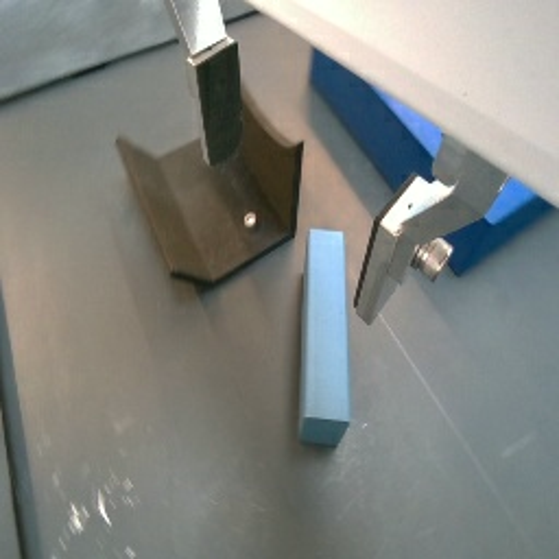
Prompt: camera to the fixture @ [208, 208] distance pls
Roughly is fine.
Response: 29cm

Prompt: Which is farther out, the point at [44, 234] or the bar @ [324, 341]?
Response: the point at [44, 234]

Prompt: Does the camera see the point at [138, 134] from a shorter distance than the point at [522, 208]? Reply YES or NO.
Response: NO

Prompt: Can you tell me whether the point at [313, 287] or the point at [197, 167] is closer to the camera?
Response: the point at [313, 287]

Prompt: is the camera less than 34cm away from the point at [306, 485]
Reply YES or NO.
Response: YES

Prompt: I want to know how far the point at [119, 287] is from the camera. Roughly is fine.
Response: 26cm

Prompt: If you measured straight from the fixture @ [208, 208] to the bar @ [324, 341] with a ruler, what would you get? Roughly is fine.
Response: 14cm

